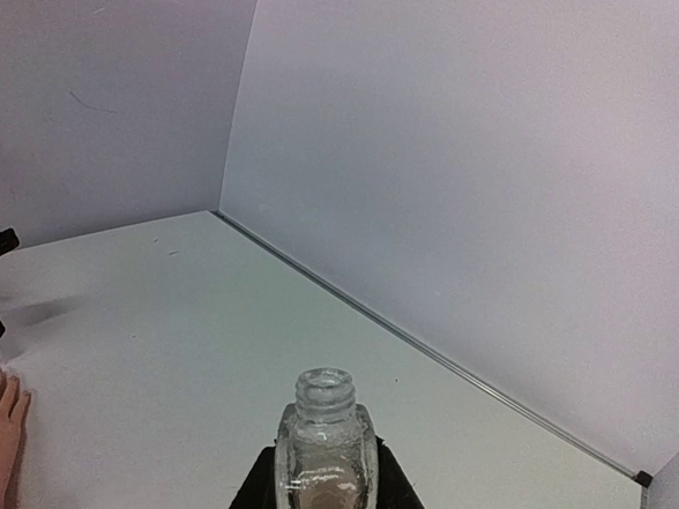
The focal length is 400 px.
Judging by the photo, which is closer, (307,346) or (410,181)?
(307,346)

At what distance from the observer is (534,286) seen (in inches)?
22.75

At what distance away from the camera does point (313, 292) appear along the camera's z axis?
2.462 feet

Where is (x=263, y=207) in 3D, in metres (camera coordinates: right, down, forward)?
(-0.176, -0.111, 0.916)

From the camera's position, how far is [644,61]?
1.316 feet

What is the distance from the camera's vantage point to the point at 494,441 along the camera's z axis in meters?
0.507

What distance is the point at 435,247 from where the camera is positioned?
672mm

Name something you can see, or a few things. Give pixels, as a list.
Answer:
- clear uncapped bottle (325, 424)

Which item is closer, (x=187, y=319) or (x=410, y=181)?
(x=187, y=319)

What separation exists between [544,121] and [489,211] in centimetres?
16.8

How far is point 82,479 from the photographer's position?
30.7 cm

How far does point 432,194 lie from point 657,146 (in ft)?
1.235

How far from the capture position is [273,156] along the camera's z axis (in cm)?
86.7

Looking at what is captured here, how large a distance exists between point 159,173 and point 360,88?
1.604ft

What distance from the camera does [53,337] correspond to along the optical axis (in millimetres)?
460

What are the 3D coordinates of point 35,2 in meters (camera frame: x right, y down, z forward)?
(-0.519, -0.438, 0.447)

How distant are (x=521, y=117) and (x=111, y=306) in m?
0.701

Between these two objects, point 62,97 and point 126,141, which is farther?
point 126,141
